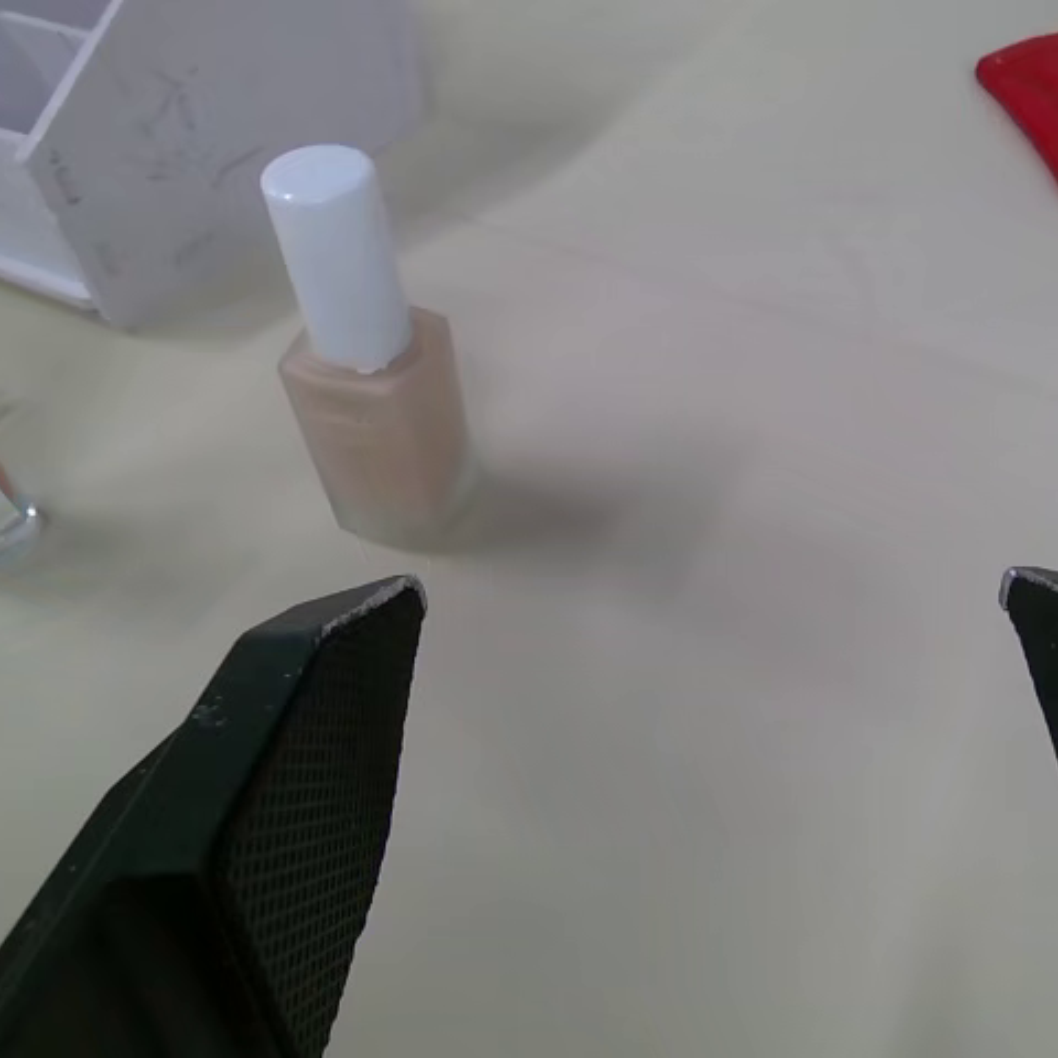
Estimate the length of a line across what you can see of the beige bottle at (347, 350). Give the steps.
Physical size ≈ 4.0 cm
Opposite edges: (283, 363), (448, 332)
Apparent size = sqrt((448 - 283)^2 + (363 - 332)^2) = 168 px
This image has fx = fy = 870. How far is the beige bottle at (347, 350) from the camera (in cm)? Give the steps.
Distance = focal length * physical size / apparent size = 870 * 4.0 / 168 = 20.7 cm
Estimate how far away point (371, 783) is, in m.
0.081
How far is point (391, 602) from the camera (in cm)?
8.9
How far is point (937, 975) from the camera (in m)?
0.137
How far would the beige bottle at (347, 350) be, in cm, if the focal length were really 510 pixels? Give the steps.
Distance = focal length * physical size / apparent size = 510 * 4.0 / 168 = 12.1 cm
